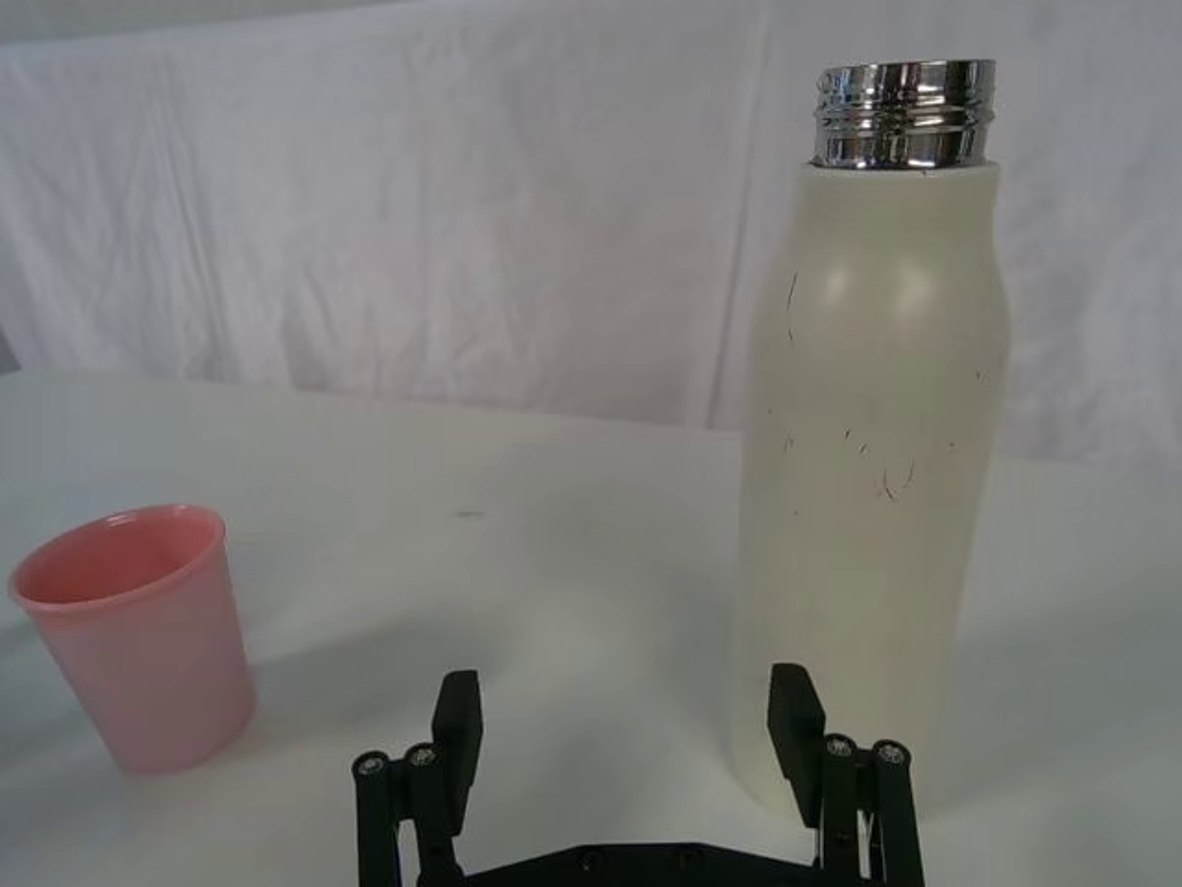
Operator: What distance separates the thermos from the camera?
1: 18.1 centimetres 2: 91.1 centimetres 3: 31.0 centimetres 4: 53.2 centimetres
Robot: 1
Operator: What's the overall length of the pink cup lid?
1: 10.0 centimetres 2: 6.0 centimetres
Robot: 1
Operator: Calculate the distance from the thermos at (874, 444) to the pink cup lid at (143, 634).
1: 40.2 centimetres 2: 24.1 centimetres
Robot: 2
